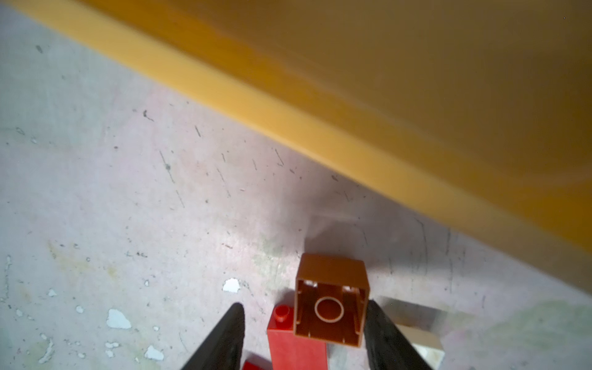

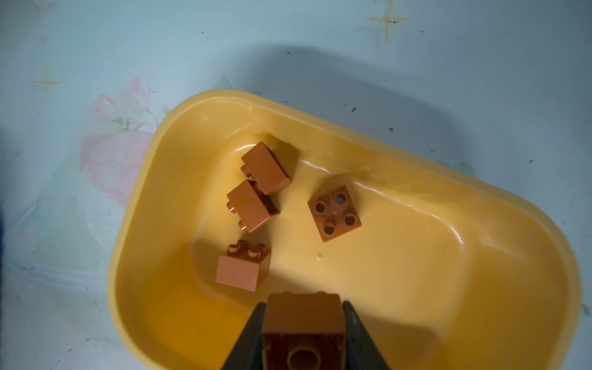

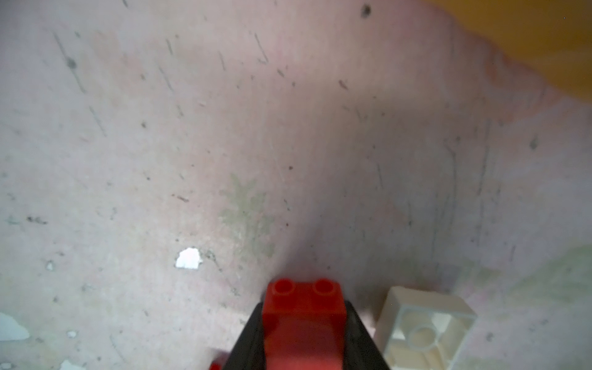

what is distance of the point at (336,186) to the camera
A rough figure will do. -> About 8 centimeters.
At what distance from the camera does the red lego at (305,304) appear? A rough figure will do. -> About 8 centimeters.
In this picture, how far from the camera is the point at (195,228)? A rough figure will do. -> About 9 centimeters.
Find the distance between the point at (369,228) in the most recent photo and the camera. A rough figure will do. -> About 9 centimeters.
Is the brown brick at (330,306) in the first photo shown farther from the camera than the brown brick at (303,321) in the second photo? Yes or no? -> Yes.
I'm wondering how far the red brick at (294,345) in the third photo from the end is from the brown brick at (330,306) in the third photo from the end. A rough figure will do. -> About 3 centimeters.
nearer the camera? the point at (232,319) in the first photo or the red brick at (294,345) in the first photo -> The point at (232,319) in the first photo.
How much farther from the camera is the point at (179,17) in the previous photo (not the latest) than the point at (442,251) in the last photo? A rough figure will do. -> 12 centimeters.
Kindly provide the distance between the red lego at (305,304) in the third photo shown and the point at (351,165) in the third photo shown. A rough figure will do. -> About 5 centimeters.
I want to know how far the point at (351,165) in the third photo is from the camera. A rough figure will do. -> About 8 centimeters.
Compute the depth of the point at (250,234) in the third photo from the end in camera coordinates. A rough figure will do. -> About 12 centimeters.
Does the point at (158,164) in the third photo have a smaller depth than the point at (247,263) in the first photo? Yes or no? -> Yes.
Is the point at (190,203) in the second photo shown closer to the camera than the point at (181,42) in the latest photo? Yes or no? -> No.
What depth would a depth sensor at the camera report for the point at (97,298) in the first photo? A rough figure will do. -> About 15 centimeters.
